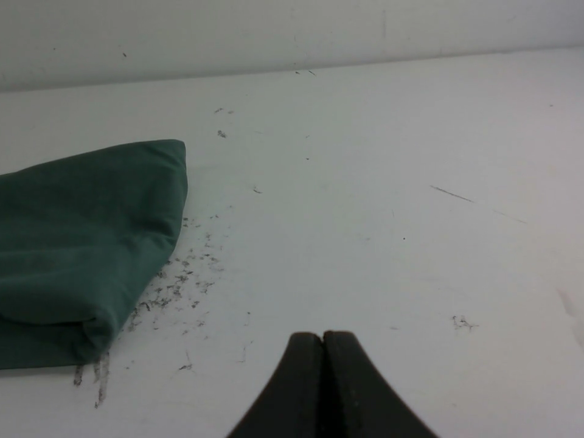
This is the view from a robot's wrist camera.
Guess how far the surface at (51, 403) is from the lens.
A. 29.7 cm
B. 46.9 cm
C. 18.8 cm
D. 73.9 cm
A.

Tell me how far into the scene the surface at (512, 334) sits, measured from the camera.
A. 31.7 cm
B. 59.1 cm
A.

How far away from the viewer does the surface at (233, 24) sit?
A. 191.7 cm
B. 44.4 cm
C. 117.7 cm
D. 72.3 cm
D.

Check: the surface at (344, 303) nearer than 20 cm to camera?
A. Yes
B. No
B.

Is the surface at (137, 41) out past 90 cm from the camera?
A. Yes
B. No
B.

